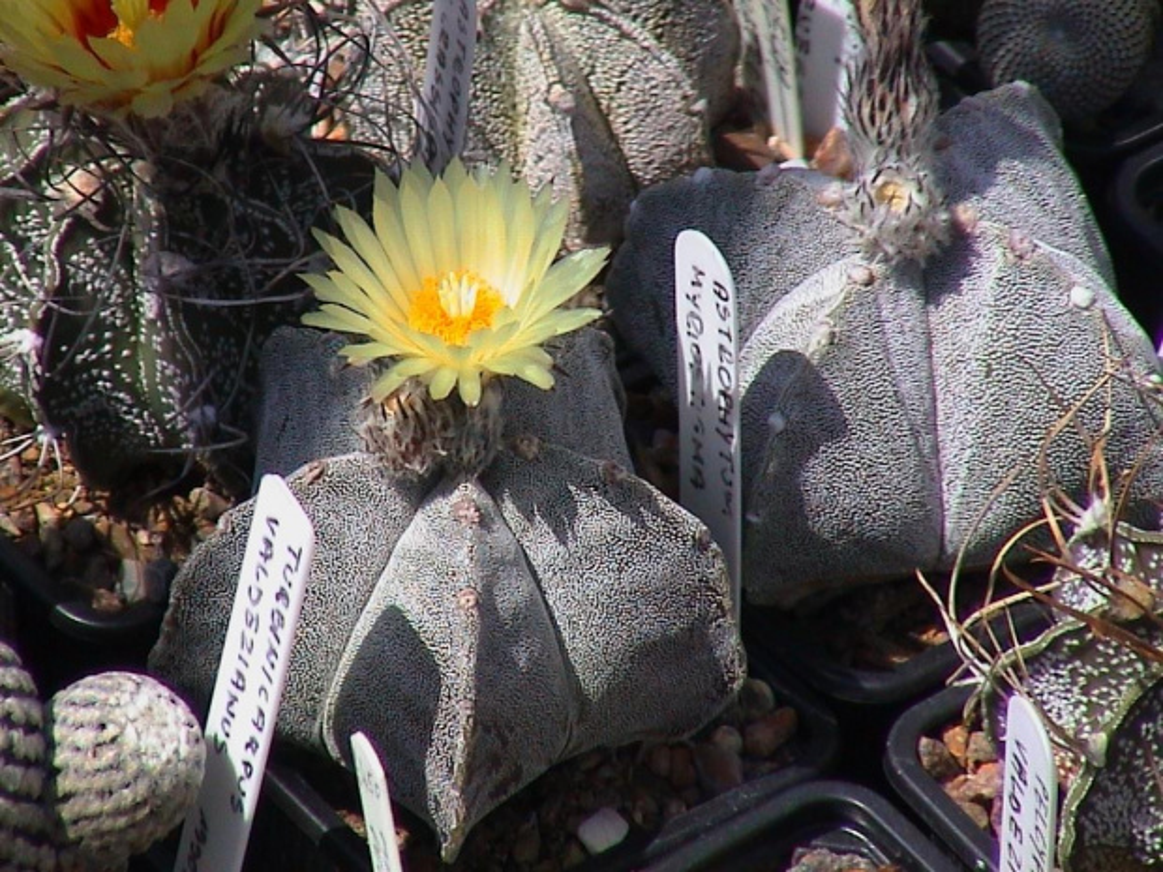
**Which is nearer to us in this shot, pixel (49, 499) or pixel (212, 580)? Use a full sentence.**
From the camera's viewpoint, the closer of pixel (49, 499) and pixel (212, 580) is pixel (212, 580).

**Check: the cactus plant near (466, 518) nearer than 7.8 inches to camera?**
no

**What's the distance to the vertical plant tag near (709, 392) from the camera position? Use a full sentence.**
The camera is separated from the vertical plant tag near (709, 392) by 19.5 inches.

**Is the gap between the camera and pixel (89, 445) smaller than 40 inches?**
yes

